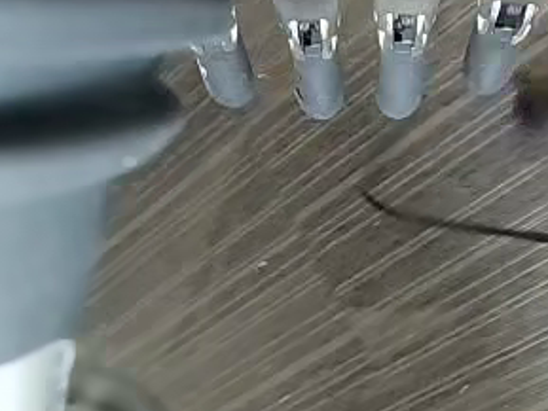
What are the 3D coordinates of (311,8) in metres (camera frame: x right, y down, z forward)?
(0.010, -0.049, 0.145)

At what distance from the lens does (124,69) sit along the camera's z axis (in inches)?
2.66

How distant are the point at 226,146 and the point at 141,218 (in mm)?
182

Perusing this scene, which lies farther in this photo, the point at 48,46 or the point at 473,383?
the point at 473,383

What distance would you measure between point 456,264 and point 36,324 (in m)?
0.639

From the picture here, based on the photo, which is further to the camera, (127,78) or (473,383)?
(473,383)

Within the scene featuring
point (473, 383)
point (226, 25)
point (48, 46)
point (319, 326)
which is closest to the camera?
point (48, 46)

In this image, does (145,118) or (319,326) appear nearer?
(145,118)

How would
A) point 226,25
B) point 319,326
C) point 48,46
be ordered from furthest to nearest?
point 319,326 → point 226,25 → point 48,46

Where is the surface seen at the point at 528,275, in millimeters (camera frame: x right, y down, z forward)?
(278, 77, 628)

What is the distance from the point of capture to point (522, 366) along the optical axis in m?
0.637

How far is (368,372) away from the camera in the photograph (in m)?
0.733

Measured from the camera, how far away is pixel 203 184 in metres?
0.848

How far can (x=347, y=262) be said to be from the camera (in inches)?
29.12

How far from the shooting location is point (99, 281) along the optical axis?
95.8cm

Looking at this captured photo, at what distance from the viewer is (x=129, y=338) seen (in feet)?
3.055

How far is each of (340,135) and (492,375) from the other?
13.13 inches

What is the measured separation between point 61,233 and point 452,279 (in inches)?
25.46

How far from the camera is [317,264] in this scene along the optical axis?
2.498 ft

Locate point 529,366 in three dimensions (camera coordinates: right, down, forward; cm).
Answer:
(28.1, 17.7, 63.3)

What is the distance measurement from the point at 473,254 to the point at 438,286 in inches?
2.22

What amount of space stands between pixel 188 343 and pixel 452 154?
0.460 m

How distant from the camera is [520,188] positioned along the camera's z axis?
0.627 m
